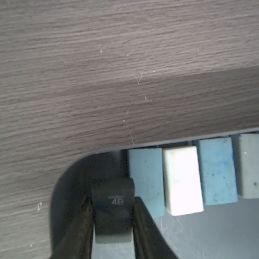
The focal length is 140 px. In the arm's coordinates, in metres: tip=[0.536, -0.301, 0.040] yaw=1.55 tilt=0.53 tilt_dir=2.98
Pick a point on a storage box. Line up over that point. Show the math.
Storage box: pixel (236, 235)
Going straight down, the gripper lands at: (110, 206)
Gap right in the image ~ 0.104 m
Gap up in the image ~ -0.032 m
Image right, in the arm's axes = (cos(yaw), sin(yaw)) = (cos(1.55), sin(1.55)) = (0.021, 1.000)
Image up, in the arm's axes = (-sin(yaw), cos(yaw)) = (-1.000, 0.021)
Move = gap right * image right + gap up * image up = 0.104 * (0.021, 1.000) + (-0.032) * (-1.000, 0.021) = (0.034, 0.103) m
New position = tip + move = (0.536, -0.301) + (0.034, 0.103) = (0.570, -0.198) m
Length of the move = sqrt(0.034**2 + 0.103**2) = 0.108 m
Already lined up (within 0.02 m)? 0.108 >= 0.02, so no
